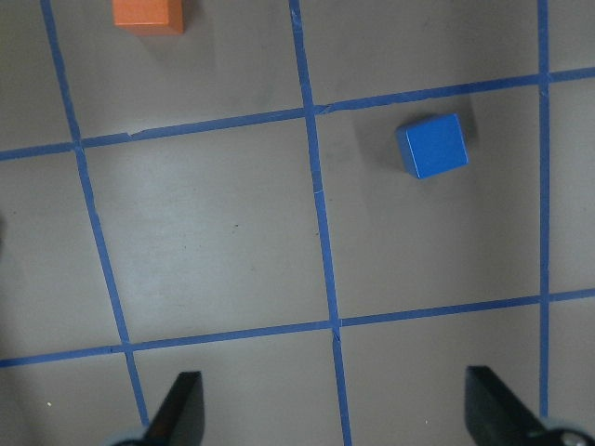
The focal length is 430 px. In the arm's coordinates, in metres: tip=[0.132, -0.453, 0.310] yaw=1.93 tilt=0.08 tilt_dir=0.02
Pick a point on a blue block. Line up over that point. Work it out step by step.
Blue block: pixel (430, 143)
Going straight down, the gripper lands at: (319, 226)
Error right in the picture: about 0.104 m
Error up in the picture: about 0.088 m
Picture right, in the arm's axes = (cos(yaw), sin(yaw)) = (cos(1.93), sin(1.93)) = (-0.352, 0.936)
Picture up, in the arm's axes = (-sin(yaw), cos(yaw)) = (-0.936, -0.352)
Move = error right * picture right + error up * picture up = 0.104 * (-0.352, 0.936) + 0.088 * (-0.936, -0.352) = (-0.119, 0.066) m
New position = tip + move = (0.132, -0.453) + (-0.119, 0.066) = (0.013, -0.387) m
Distance to move = sqrt((-0.119)^2 + 0.066^2) = 0.136 m
Lined up already (within 0.02 m)? 0.136 >= 0.02, so no
